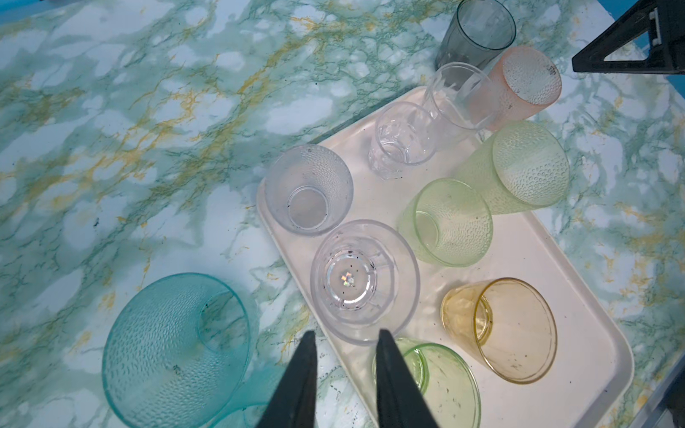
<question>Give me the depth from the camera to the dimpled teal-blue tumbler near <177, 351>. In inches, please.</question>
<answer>About 9.5 inches</answer>
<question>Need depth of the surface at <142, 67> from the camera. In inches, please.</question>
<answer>About 12.4 inches</answer>
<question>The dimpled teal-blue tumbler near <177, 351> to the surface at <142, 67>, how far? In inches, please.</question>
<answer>About 11.4 inches</answer>
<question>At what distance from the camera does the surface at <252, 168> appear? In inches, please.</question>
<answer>About 12.3 inches</answer>
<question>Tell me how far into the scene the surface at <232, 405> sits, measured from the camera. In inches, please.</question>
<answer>About 7.2 inches</answer>
